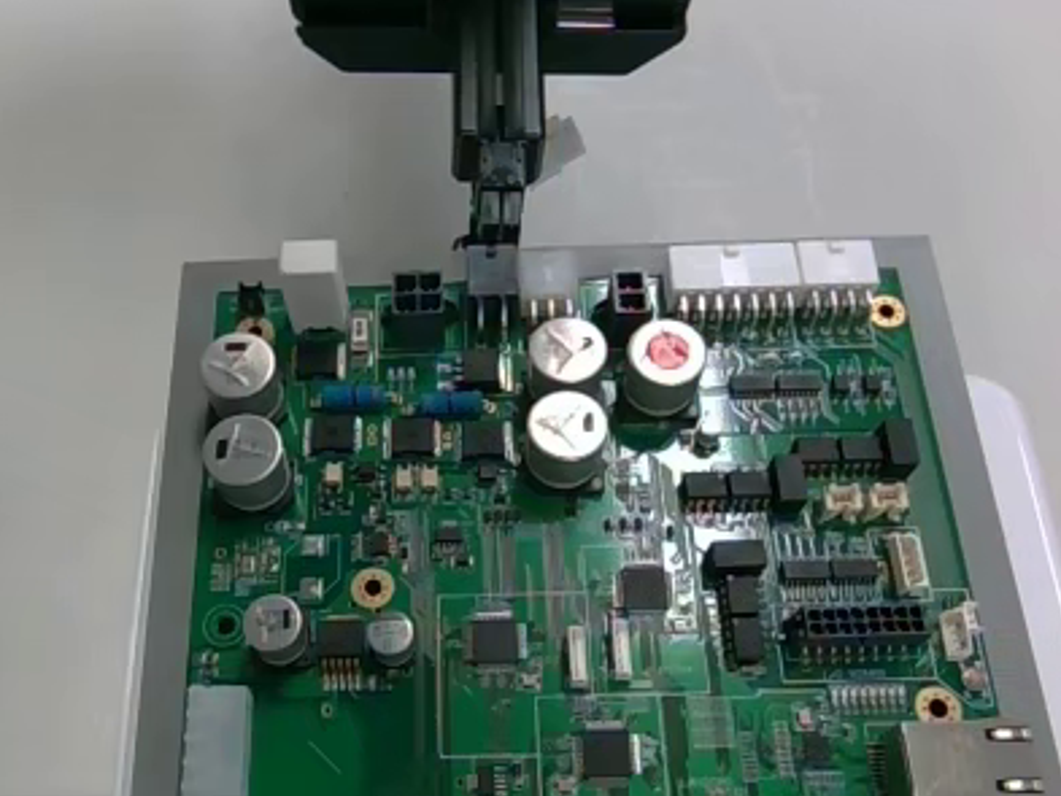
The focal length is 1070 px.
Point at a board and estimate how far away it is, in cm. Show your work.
Location: (584, 713)
Opposite edges: (196, 571), (962, 557)
Size in pixels = sqrt((962 - 196)^2 + (571 - 557)^2) = 766 px
Real size: about 17.0 cm
Depth = focal length * real size / size in pixels = 1070 * 17.0 / 766 = 23.7 cm
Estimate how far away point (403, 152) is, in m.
0.491
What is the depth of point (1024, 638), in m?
0.223
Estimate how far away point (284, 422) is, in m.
0.256
